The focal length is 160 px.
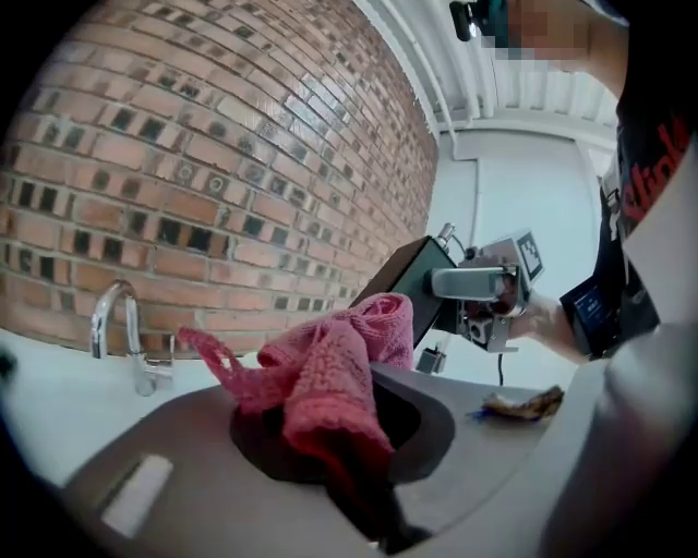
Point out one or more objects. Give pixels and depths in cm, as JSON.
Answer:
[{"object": "dispenser", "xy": [406, 280], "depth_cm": 14.3}]

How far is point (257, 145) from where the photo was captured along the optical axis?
0.988 feet

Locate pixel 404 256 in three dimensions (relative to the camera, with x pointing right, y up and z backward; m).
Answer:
(0.049, 0.020, -0.164)

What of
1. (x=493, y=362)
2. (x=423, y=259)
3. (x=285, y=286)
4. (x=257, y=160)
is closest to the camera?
(x=423, y=259)

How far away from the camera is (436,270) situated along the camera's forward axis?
146 millimetres

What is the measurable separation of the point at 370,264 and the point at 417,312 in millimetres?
642

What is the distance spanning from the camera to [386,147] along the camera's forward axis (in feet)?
2.21

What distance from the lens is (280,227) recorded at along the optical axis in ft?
1.35

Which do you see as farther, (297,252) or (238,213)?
(297,252)

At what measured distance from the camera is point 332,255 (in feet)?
1.91

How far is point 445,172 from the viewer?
1252 mm

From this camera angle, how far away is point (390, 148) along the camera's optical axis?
704 mm

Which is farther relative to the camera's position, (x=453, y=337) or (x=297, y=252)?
(x=453, y=337)

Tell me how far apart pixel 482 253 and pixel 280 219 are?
44.8 cm

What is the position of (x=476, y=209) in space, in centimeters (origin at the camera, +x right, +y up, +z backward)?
(92.5, 51.1, -105.7)

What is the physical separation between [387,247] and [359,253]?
24.6 cm

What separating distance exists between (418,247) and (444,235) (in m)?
0.07

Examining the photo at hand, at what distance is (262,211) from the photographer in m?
0.36
